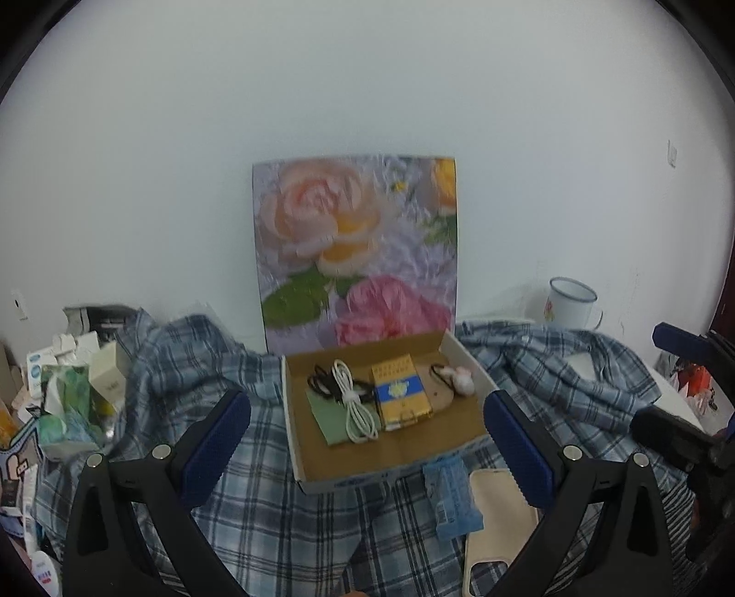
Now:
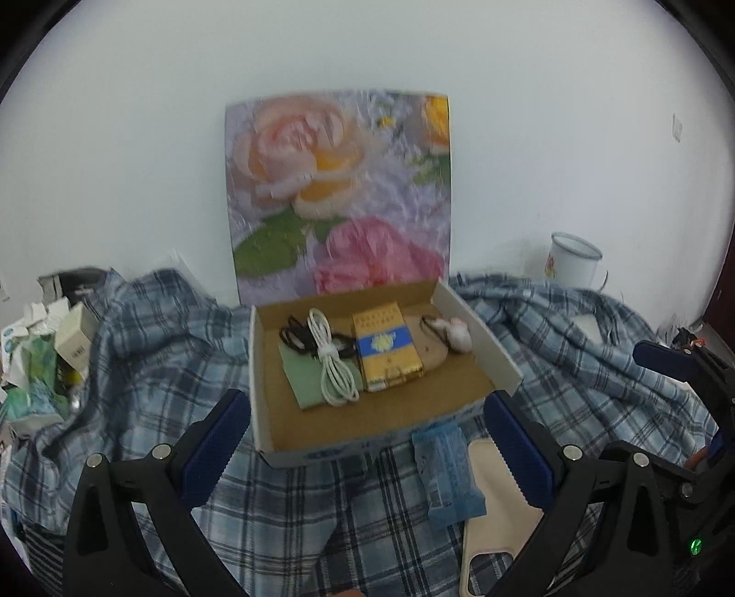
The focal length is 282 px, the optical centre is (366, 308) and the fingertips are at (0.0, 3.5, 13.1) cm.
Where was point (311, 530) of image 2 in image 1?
[339, 544]
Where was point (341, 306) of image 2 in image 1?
[360, 356]
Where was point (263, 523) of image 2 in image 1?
[299, 540]
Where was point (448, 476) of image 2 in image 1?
[452, 499]
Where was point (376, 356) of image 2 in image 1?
[392, 401]
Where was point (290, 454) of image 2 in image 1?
[321, 483]
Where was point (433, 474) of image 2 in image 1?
[440, 497]
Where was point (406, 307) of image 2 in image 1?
[417, 356]
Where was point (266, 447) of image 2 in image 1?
[302, 477]
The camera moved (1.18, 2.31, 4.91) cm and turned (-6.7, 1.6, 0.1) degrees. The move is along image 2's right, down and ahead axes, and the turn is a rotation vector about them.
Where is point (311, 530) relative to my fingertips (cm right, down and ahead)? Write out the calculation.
In image 1: (339, 544)
Lens distortion: too large to triangulate
Depth: about 15.4 cm
Right of the camera: about -3.9 cm
Down from the camera: about 15.9 cm
From the fingertips = (right, down, depth) - fingertips = (-3.9, 15.9, 15.4) - (0.0, 3.5, 13.1) = (-3.9, 12.4, 2.3) cm
Between the fingers? no
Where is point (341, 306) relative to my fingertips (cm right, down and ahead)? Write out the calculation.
In image 1: (360, 356)
Lens distortion: small
Without the rotation = (360, 356) rotated by (6.7, -1.6, -0.1) degrees = (352, 323)
Shift in y = 323 - 306 = 17 px
Pixels from centre = 323 - 308 = 15 px
Depth = (focal length * move down - pixels from centre * move ahead) / shift = (282 * 2.31 - 15 * 4.91) / 17 = (651.42 - 73.65) / 17 = 577.77 / 17 = 34.0 cm
Right of the camera = (x - centre x) * depth / focal length = (341 - 366) * 34.0 / 282 = -3.0 cm
Down from the camera = (y - centre y) * depth / focal length = (306 - 308) * 34.0 / 282 = -0.2 cm
From the fingertips = (right, down, depth) - fingertips = (-3.0, -0.2, 34.0) - (0.0, 3.5, 13.1) = (-3.0, -3.7, 20.9) cm
Between the fingers? no
